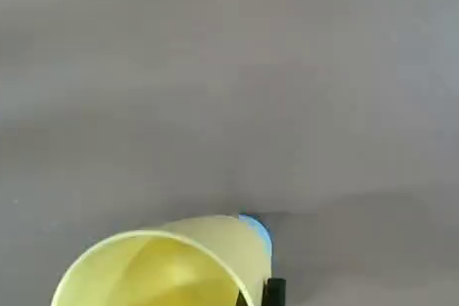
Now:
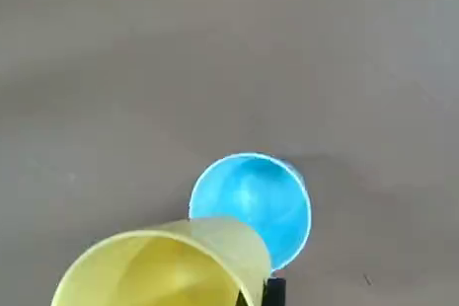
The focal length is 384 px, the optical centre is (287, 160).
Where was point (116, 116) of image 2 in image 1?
[94, 168]
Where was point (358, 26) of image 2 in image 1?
[326, 90]
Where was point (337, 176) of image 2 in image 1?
[303, 233]
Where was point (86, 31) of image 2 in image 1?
[66, 84]
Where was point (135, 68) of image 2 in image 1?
[112, 122]
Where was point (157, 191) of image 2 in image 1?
hidden
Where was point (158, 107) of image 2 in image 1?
[133, 160]
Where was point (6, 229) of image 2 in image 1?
out of view
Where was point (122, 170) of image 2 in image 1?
[98, 219]
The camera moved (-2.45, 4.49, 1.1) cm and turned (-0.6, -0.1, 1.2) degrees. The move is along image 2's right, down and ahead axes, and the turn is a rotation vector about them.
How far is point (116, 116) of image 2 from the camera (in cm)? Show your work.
Match in image 1: (94, 168)
Lens distortion: small
Without the rotation = (94, 168) rotated by (0.6, 0.1, -1.2) degrees = (95, 168)
Shift in y = 168 - 116 = 52 px
Pixels from centre = 168 - 160 = 8 px
Depth = (focal length * move down - pixels from centre * move ahead) / shift = (384 * 4.49 - 8 * 1.1) / 52 = (1724.16 - 8.8) / 52 = 1715.36 / 52 = 33.0 cm
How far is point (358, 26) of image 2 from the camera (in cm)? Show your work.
Match in image 1: (326, 90)
Lens distortion: small
Without the rotation = (326, 90) rotated by (0.6, 0.1, -1.2) degrees = (325, 85)
Shift in y = 85 - 26 = 59 px
Pixels from centre = 85 - 160 = -75 px
Depth = (focal length * move down - pixels from centre * move ahead) / shift = (384 * 4.49 - (-75) * 1.1) / 59 = (1724.16 - (-82.5)) / 59 = 1806.66 / 59 = 30.6 cm
